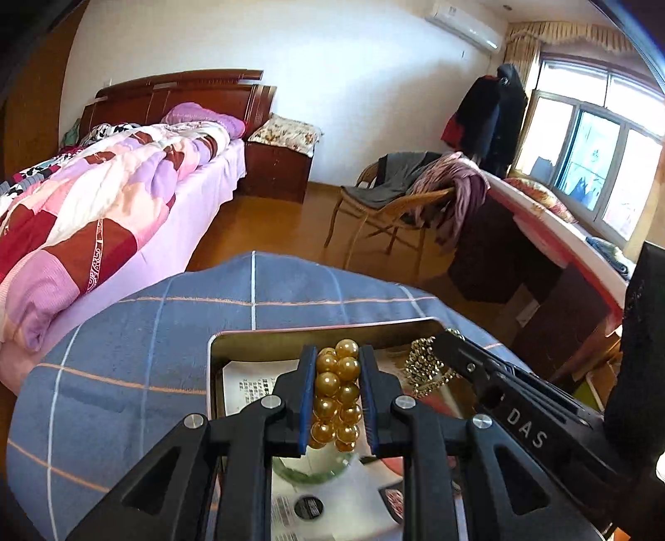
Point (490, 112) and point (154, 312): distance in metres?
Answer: Roughly 2.24 m.
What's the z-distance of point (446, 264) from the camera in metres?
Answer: Roughly 1.77 m.
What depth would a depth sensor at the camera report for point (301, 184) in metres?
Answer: Roughly 1.88 m.
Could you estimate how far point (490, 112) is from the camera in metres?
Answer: Roughly 1.34 m.
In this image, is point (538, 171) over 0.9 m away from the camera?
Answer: Yes.
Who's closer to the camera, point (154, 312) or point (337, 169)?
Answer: Point (154, 312).
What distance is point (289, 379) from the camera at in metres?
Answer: Roughly 0.09 m.
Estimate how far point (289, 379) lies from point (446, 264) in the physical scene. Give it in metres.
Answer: Roughly 1.89 m.
